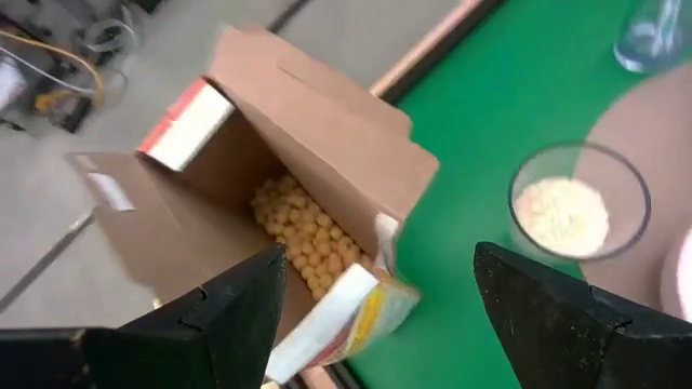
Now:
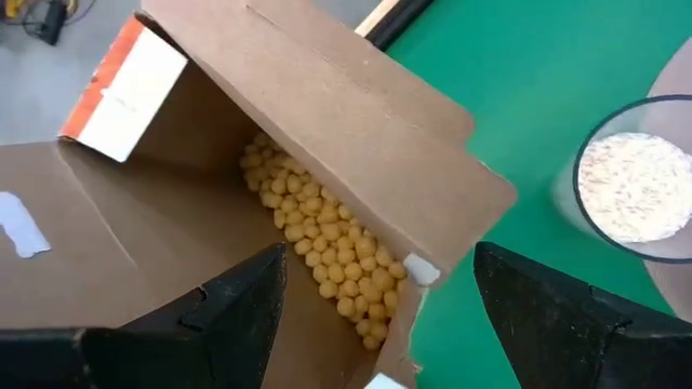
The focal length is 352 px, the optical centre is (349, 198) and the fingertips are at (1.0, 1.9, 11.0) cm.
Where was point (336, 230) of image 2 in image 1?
[328, 248]
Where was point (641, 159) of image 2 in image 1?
[565, 196]
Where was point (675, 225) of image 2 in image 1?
[597, 242]
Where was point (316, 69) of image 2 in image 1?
[323, 105]
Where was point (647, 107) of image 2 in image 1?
[557, 152]
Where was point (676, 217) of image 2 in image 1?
[596, 236]
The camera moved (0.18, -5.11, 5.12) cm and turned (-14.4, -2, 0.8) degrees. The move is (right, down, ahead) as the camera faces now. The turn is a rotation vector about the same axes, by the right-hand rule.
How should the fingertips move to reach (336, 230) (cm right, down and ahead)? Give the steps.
Match in image 1: (328, 248)
Lens distortion: small
With the camera's turn undone = (328, 248) rotated by (14.4, 2, -0.8) degrees = (341, 159)
Shift in y = 159 − 230 = -71 px
Pixels from centre = 159 − 198 = -39 px
Depth = (focal length × move down − pixels from centre × move ahead) ÷ shift = (352 × (-5.11) − (-39) × 5.12) ÷ (-71) = (-1798.72 − (-199.68)) ÷ (-71) = -1599.04 ÷ (-71) = 22.5 cm
Right of the camera = (x − centre x) × depth ÷ focal length = (336 − 349) × 22.5 ÷ 352 = -0.8 cm
Down from the camera = (y − centre y) × depth ÷ focal length = (230 − 198) × 22.5 ÷ 352 = 2.0 cm
Offset = (right, down, depth) − fingertips = (-0.8, 2.0, 22.5) − (1.0, 1.9, 11.0) = (-1.8, 0.1, 11.5) cm
If I closed now, would that point be between the fingertips? no
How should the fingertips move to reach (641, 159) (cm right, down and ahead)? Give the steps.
Match in image 1: (565, 196)
Lens distortion: small
With the camera's turn undone = (565, 196) rotated by (14.4, 2, -0.8) degrees = (590, 101)
Shift in y = 101 − 159 = -58 px
Pixels from centre = 101 − 198 = -97 px
Depth = (focal length × move down − pixels from centre × move ahead) ÷ shift = (352 × (-5.11) − (-97) × 5.12) ÷ (-58) = (-1798.72 − (-496.64)) ÷ (-58) = -1302.08 ÷ (-58) = 22.4 cm
Right of the camera ≈ 18.9 cm
Down from the camera ≈ -2.5 cm
Offset = (right, down, depth) − fingertips = (18.9, -2.5, 22.4) − (1.0, 1.9, 11.0) = (17.9, -4.4, 11.4) cm
If I closed now, would that point be between the fingertips? no
